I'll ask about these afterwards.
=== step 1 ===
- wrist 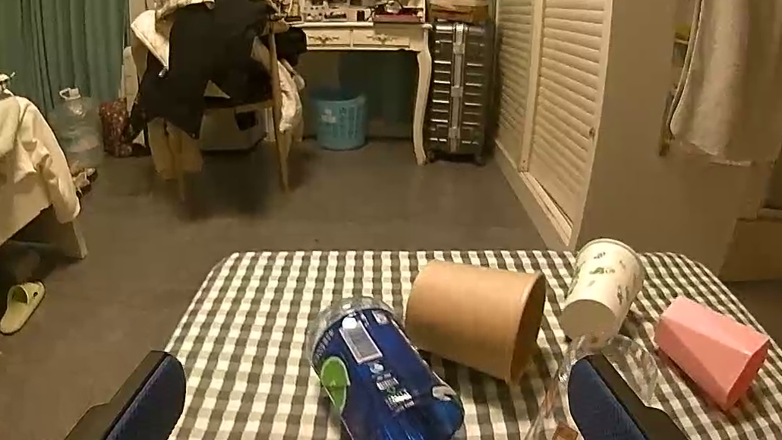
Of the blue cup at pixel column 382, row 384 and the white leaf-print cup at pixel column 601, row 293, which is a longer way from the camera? white leaf-print cup
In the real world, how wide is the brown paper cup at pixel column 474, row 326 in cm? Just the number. 7.2
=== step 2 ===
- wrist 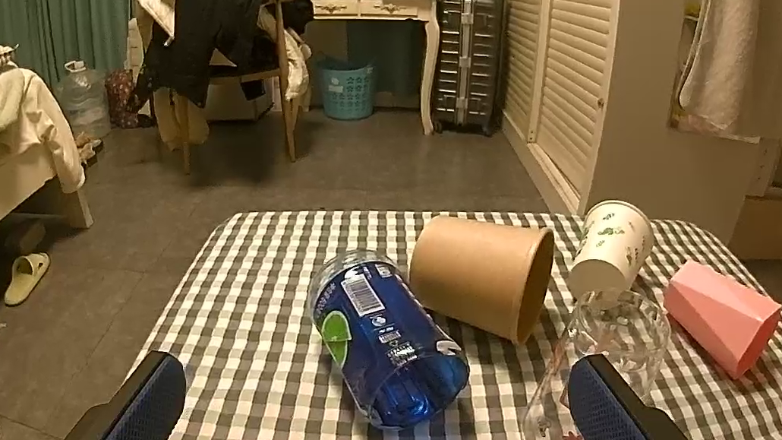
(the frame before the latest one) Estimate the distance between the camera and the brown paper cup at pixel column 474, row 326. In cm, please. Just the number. 30.4
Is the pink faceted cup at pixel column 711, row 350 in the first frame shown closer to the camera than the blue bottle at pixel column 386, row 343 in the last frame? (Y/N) N
